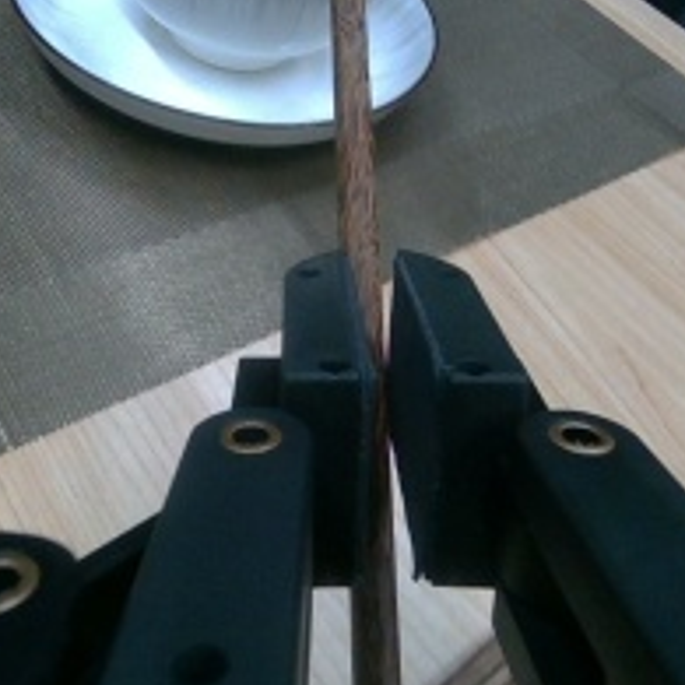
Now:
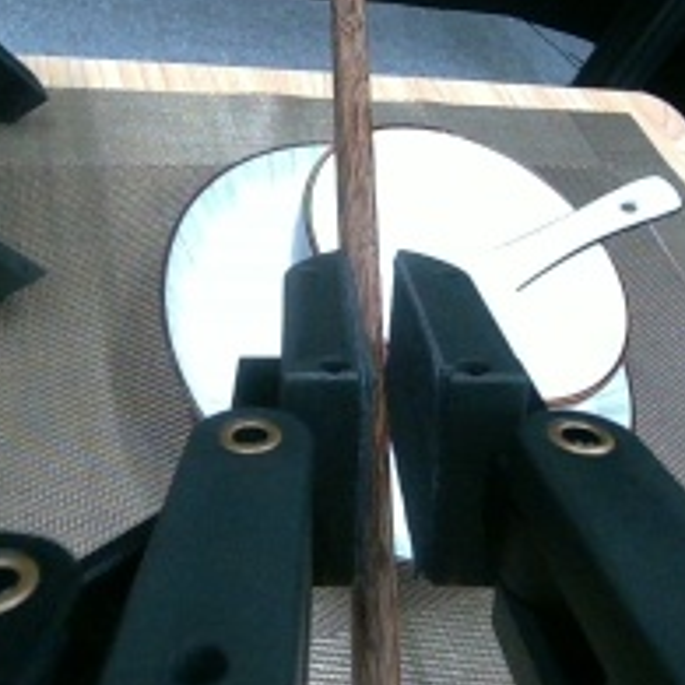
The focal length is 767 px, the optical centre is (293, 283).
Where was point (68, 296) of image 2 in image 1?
out of view
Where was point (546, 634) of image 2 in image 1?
on the gripper
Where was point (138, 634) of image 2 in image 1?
on the gripper
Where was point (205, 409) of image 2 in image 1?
[73, 59]
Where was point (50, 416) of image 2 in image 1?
out of view
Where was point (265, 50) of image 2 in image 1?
out of view
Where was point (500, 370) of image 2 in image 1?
on the gripper
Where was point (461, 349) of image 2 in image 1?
on the gripper
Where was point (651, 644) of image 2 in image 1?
on the gripper
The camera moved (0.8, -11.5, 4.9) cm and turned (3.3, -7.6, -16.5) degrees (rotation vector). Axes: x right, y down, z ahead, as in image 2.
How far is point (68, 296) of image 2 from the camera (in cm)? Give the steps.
Same point in image 1: out of view, so can't triangulate
Estimated depth ~ 27.8 cm
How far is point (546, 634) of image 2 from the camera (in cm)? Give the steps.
Same point in image 1: it moves with the camera, so can't triangulate
Estimated depth ~ 7.0 cm
